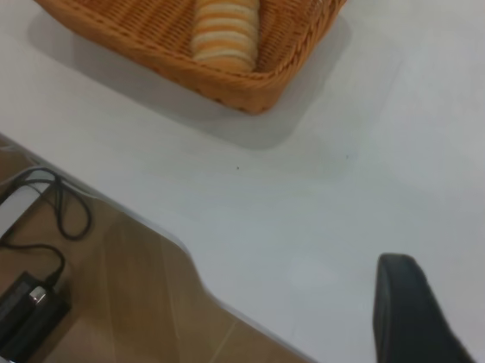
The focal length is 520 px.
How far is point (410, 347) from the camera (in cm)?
8.6
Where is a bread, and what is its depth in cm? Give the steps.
Location: (224, 38)
Edges: (195, 16), (258, 19)
Apparent size = √((258 - 195)² + (19 - 16)²) = 63 px
True size ≈ 6.0 cm
Depth = focal length × true size / apparent size = 520 × 6.0 / 63 = 49.5 cm
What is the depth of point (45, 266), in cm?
128.8
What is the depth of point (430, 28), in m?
0.57
